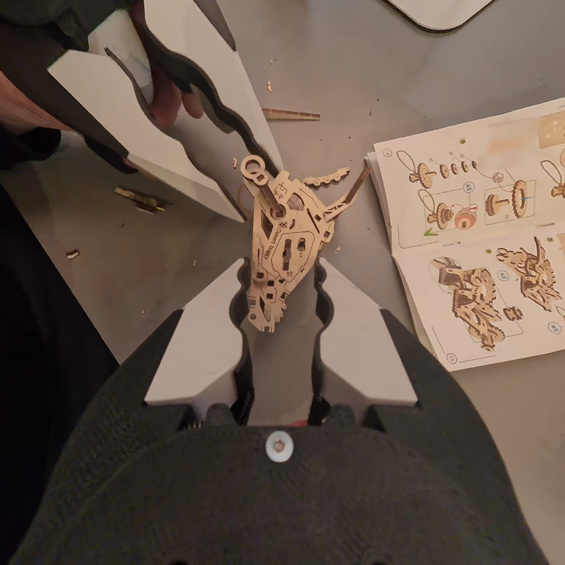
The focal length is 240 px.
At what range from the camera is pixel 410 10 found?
218 millimetres

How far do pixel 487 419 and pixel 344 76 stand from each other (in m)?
0.297

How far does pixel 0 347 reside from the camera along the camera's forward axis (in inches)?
6.79

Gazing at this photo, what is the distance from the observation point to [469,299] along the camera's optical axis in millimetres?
164

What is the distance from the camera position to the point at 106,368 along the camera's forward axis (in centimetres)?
18.6

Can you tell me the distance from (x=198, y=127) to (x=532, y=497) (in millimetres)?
373

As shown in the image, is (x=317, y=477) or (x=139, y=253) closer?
(x=317, y=477)

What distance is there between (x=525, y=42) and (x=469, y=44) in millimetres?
47

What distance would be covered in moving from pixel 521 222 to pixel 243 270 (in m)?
0.211

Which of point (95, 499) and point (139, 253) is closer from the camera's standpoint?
point (95, 499)

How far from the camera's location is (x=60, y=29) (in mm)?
103

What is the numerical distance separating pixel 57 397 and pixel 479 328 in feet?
1.018

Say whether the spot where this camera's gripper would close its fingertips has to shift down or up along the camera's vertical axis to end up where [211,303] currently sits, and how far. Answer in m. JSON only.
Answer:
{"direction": "down", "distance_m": 0.023}

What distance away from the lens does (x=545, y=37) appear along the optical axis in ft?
0.680

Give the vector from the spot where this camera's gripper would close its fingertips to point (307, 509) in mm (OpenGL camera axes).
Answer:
(4, -54, 111)

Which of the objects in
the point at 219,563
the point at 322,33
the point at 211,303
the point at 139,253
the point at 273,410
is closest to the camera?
the point at 219,563

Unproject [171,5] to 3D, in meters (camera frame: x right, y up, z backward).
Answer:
(-0.050, 0.126, -0.108)

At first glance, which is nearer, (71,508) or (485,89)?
(71,508)

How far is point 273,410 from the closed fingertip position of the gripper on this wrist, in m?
0.110

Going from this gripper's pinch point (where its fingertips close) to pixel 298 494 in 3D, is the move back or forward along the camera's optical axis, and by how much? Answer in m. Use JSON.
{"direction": "back", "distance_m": 0.109}

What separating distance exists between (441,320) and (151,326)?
0.214 m

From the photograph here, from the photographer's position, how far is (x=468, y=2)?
0.215 m

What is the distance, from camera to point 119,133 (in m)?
0.111

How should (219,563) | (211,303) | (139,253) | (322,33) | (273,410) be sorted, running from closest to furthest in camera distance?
(219,563), (211,303), (273,410), (139,253), (322,33)

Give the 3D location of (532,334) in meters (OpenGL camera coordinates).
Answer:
(0.161, -0.034, -0.153)

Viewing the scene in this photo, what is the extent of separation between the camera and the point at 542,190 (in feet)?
0.567

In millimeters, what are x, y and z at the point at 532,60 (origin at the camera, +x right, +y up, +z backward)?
(216, 192, -205)
